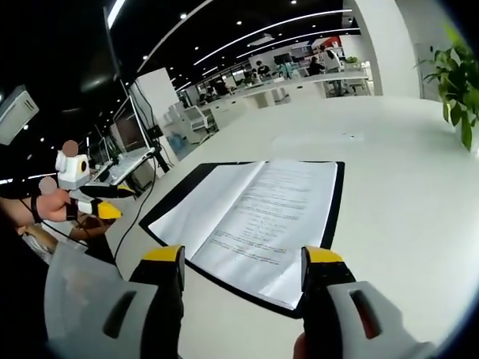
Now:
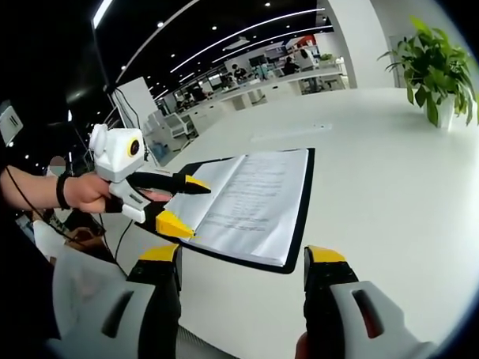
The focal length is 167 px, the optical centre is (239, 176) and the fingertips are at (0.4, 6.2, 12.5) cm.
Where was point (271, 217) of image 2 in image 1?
[289, 249]
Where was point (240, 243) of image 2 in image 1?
[248, 276]
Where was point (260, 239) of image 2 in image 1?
[272, 275]
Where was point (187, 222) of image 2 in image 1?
[192, 236]
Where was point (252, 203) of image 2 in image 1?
[268, 226]
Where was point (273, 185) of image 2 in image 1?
[295, 205]
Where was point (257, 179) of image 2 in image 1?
[276, 195]
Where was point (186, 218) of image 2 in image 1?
[191, 231]
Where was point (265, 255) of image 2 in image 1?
[274, 295]
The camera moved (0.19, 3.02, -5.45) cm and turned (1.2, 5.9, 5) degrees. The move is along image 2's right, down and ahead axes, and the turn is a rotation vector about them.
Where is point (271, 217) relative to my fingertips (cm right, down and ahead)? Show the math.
Same point in image 1: (289, 249)
Lens distortion: too large to triangulate
Estimated depth ≈ 26.4 cm
Right of the camera ≈ 5.2 cm
Down from the camera ≈ 6.7 cm
Offset = (right, down, depth) - fingertips = (5.2, 6.7, 26.4) - (0.4, 6.2, 12.5) = (4.8, 0.5, 13.9) cm
Between the fingers? no
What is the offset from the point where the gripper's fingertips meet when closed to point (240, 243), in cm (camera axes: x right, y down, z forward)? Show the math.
Same point in image 1: (248, 276)
Lens distortion: too large to triangulate
Estimated depth ≈ 24.4 cm
Right of the camera ≈ 0.2 cm
Down from the camera ≈ 10.4 cm
Offset = (right, down, depth) - fingertips = (0.2, 10.4, 24.4) - (0.4, 6.2, 12.5) = (-0.2, 4.2, 11.9) cm
Between the fingers? no
